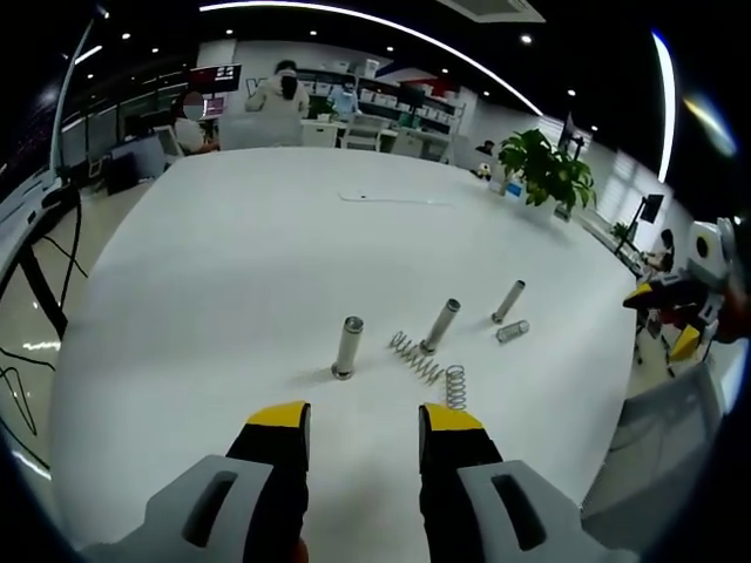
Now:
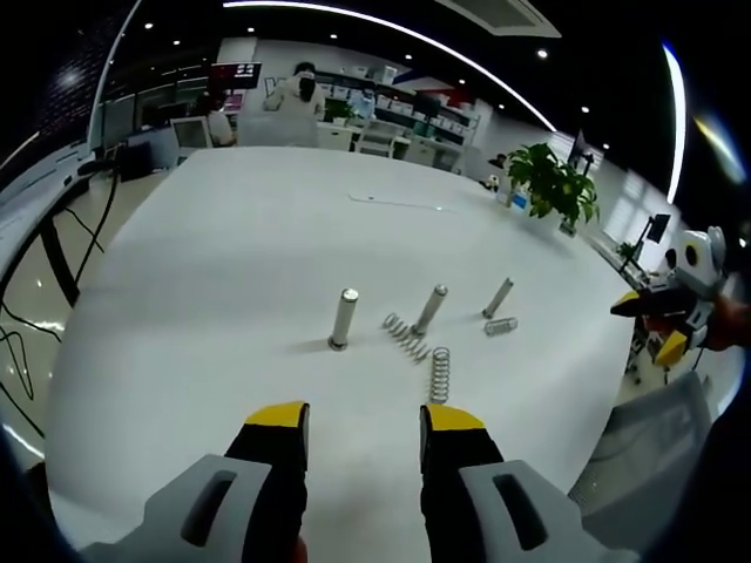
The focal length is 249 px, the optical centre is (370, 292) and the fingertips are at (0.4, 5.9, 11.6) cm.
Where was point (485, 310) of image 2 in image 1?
[494, 314]
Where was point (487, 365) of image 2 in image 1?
[502, 376]
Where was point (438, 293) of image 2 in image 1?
[450, 309]
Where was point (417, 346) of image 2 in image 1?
[428, 366]
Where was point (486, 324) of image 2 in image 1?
[497, 330]
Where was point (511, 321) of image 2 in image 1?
[522, 325]
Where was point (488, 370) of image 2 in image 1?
[503, 381]
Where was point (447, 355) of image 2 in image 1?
[462, 373]
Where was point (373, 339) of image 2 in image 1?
[380, 362]
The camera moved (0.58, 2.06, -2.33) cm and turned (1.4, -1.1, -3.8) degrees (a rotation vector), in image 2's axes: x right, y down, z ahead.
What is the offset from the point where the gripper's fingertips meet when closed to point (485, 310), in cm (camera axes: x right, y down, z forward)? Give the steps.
Same point in image 1: (494, 314)
Lens distortion: too large to triangulate
Depth ≈ 29.0 cm
Right of the camera ≈ 14.6 cm
Down from the camera ≈ 2.2 cm
From the fingertips = (right, down, depth) - fingertips = (14.6, 2.2, 29.0) - (0.4, 5.9, 11.6) = (14.2, -3.7, 17.4) cm
Between the fingers? no
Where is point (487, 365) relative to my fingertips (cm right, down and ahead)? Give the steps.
Same point in image 1: (502, 376)
Lens distortion: too large to triangulate
Depth ≈ 23.0 cm
Right of the camera ≈ 12.2 cm
Down from the camera ≈ 7.5 cm
From the fingertips = (right, down, depth) - fingertips = (12.2, 7.5, 23.0) - (0.4, 5.9, 11.6) = (11.8, 1.6, 11.4) cm
Between the fingers? no
